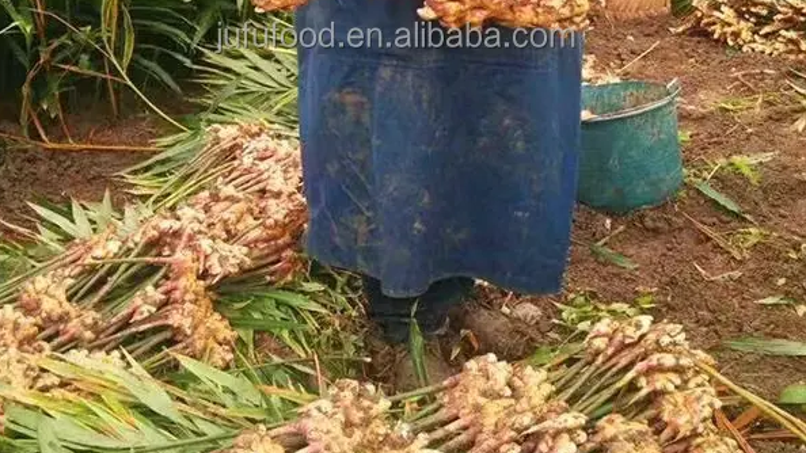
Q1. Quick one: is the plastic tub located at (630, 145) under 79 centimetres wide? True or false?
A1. True

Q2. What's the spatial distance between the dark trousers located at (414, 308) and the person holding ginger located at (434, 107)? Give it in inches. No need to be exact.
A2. 19 inches

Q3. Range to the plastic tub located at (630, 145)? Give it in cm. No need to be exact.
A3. 395 centimetres

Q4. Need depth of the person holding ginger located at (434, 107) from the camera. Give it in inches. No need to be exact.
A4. 120 inches

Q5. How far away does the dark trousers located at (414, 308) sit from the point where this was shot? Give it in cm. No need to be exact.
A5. 324 centimetres

